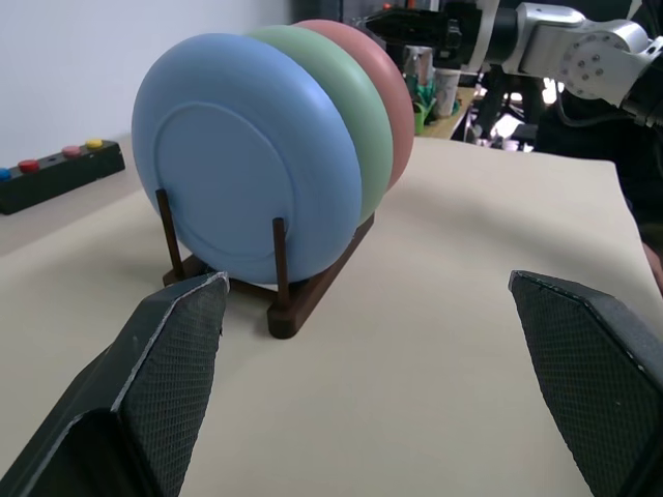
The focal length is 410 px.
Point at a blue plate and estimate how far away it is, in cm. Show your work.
Position in the image: (244, 142)
Edge pixels: (167, 53), (327, 265)
Apparent size = √((327 - 167)² + (265 - 53)²) = 266 px
Physical size ≈ 17.1 cm
Distance from the camera = focal length × physical size / apparent size = 410 × 17.1 / 266 = 26.4 cm
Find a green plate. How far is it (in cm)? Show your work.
Position in the image: (323, 59)
Edge pixels: (290, 26), (387, 186)
Apparent size = √((387 - 290)² + (186 - 26)²) = 187 px
Physical size ≈ 13.9 cm
Distance from the camera = focal length × physical size / apparent size = 410 × 13.9 / 187 = 30.5 cm
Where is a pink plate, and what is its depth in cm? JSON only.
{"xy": [365, 51], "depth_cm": 32.4}
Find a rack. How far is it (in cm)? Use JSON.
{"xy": [295, 299], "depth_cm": 31.5}
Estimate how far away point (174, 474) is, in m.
0.07
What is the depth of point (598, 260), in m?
0.40
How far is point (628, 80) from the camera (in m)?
0.33
